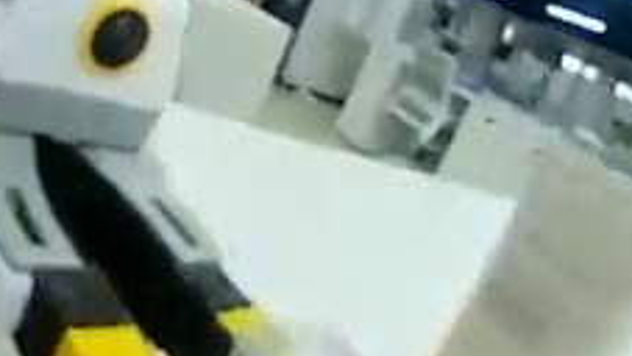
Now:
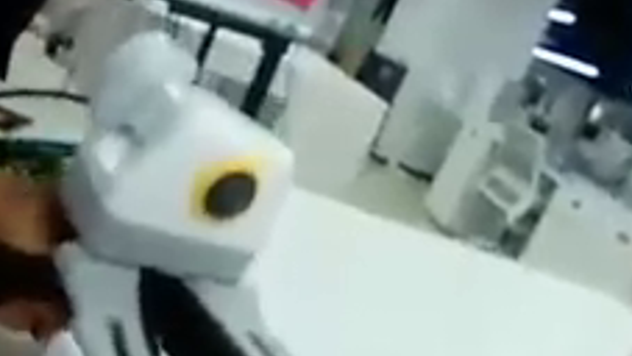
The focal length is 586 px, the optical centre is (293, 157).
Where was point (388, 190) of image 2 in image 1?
[298, 114]
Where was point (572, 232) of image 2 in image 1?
[486, 148]
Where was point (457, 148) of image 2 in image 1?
[367, 70]
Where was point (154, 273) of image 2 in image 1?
moved
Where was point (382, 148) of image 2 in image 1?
[290, 75]
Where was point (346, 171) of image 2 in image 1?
[253, 96]
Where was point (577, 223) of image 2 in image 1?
[492, 140]
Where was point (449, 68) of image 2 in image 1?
out of view
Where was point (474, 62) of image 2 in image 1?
out of view
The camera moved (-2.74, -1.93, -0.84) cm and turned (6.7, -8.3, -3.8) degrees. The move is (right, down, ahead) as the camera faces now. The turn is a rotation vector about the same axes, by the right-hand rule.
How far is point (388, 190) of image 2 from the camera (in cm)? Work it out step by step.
Match in image 1: (298, 114)
Lens distortion: small
Without the rotation = (298, 114) rotated by (-6.7, 8.3, 3.8) degrees = (384, 186)
Disparity in x = 384 − 388 = -4 px, too small to triangulate
Depth by eye ≈ 422.0 cm
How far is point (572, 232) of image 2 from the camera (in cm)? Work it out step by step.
Match in image 1: (486, 148)
Lens distortion: too large to triangulate
Depth by eye ≈ 276.5 cm
